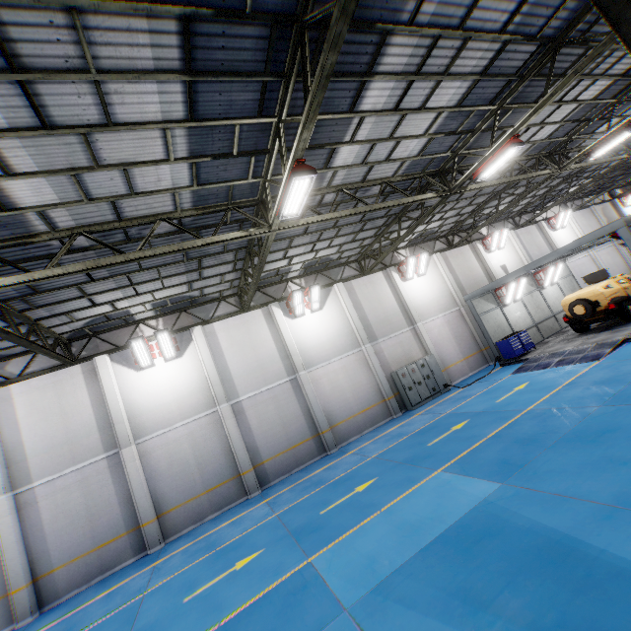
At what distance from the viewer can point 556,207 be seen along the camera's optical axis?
27.9 meters

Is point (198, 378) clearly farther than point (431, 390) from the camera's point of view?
No

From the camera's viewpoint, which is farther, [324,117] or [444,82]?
[444,82]

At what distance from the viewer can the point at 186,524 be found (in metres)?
12.7

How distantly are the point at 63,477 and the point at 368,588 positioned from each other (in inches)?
492

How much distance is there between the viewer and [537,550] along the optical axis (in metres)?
4.66

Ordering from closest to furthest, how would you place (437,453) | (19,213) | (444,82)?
(19,213) → (444,82) → (437,453)

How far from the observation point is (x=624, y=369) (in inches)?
395

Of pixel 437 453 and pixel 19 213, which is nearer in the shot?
pixel 19 213

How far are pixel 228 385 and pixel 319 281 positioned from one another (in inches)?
300

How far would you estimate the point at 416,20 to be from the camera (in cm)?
623

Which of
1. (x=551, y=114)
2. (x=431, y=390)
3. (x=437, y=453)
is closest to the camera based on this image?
(x=437, y=453)

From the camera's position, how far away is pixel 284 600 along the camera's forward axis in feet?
19.6

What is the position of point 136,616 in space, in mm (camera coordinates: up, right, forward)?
(-7403, -4398, 7754)

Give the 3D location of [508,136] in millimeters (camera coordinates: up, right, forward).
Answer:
(5667, 6105, 9992)

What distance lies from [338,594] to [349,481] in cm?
513

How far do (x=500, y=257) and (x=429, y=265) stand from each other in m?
6.67

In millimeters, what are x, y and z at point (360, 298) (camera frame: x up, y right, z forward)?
(1017, 2644, 18594)

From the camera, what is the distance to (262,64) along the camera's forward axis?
5.82 m

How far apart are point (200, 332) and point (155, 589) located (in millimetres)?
9247

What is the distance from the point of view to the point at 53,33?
4.27 meters

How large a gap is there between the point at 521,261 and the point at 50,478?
99.0ft

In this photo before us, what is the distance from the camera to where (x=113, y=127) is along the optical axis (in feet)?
18.8
